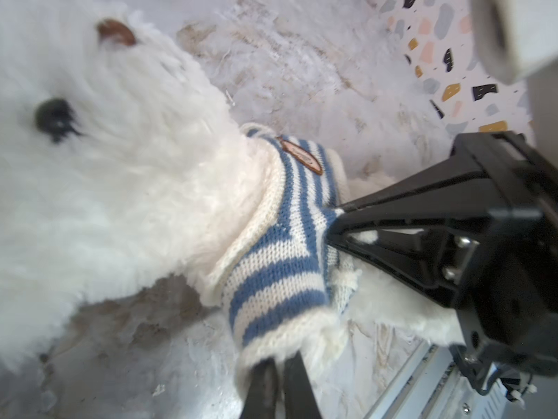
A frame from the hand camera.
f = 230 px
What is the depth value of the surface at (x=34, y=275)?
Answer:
About 72 millimeters
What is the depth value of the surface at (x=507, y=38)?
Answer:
About 72 millimeters
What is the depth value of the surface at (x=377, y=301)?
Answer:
About 143 millimeters
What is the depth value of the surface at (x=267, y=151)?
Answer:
About 123 millimeters
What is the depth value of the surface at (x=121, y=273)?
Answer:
About 89 millimeters
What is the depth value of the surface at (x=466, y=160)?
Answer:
About 120 millimeters
